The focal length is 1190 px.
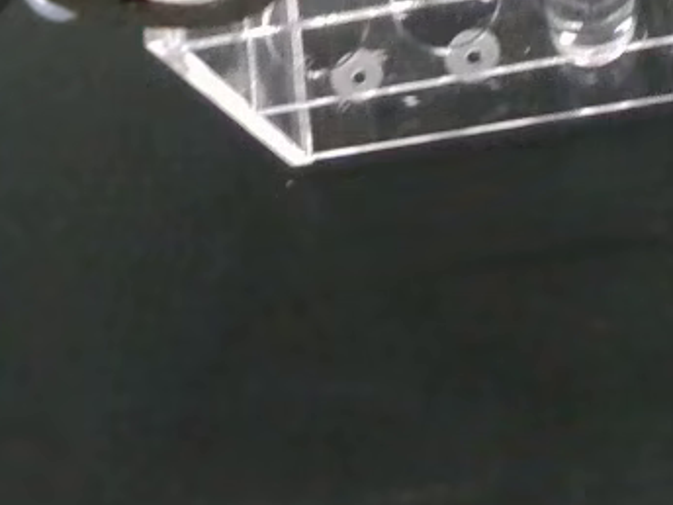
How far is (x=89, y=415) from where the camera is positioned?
257 mm

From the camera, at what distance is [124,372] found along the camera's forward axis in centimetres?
25.7

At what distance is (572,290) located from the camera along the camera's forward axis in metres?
0.235

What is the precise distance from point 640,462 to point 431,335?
0.154 feet

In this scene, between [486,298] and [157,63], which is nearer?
[486,298]

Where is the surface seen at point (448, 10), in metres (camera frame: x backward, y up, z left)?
(-0.248, 0.050, -0.023)

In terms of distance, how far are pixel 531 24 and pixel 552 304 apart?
0.058 meters

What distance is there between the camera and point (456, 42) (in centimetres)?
24.8

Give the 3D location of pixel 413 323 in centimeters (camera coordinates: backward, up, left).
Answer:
(-24.2, -1.5, -1.6)

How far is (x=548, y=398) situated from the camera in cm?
23.3

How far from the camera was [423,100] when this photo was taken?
0.248 metres

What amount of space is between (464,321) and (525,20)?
0.063 metres

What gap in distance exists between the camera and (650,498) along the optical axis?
0.226 metres

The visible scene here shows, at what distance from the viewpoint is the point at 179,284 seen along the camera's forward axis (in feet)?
0.841

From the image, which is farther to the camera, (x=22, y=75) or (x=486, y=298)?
(x=22, y=75)

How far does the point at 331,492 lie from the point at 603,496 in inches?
2.10

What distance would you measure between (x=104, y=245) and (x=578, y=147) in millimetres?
104

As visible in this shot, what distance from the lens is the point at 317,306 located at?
0.247 m

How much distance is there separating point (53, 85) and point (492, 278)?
0.358 ft

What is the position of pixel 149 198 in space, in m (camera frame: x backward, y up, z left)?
(-0.261, 0.012, 0.041)
